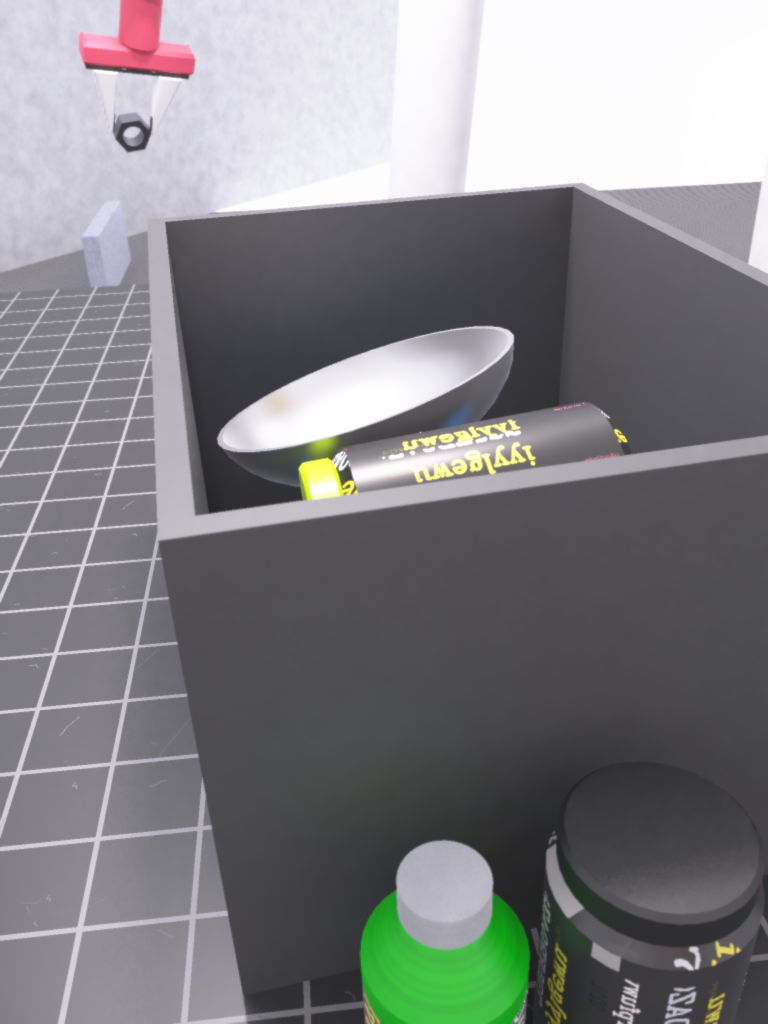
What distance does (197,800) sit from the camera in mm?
469

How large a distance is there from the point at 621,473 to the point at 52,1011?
1.018ft

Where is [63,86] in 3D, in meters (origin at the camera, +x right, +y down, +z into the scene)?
(-1.335, -1.772, 3.888)

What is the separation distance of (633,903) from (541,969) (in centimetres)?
7.4

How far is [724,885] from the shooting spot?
0.927 ft

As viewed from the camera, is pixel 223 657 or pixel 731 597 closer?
pixel 223 657

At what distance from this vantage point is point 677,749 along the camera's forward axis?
1.195 ft

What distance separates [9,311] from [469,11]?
0.67 meters

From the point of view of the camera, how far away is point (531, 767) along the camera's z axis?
0.35m

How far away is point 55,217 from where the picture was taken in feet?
13.23

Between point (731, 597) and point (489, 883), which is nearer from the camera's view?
point (489, 883)

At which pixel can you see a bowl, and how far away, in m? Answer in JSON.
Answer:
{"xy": [371, 399], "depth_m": 0.569}

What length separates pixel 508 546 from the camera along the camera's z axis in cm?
29.6

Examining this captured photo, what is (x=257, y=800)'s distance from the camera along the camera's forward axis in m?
0.33

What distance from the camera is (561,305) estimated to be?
0.69 metres

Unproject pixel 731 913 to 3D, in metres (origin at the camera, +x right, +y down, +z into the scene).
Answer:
(0.103, 0.119, 0.277)

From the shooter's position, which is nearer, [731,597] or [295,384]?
[731,597]

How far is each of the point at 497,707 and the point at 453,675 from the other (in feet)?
0.08
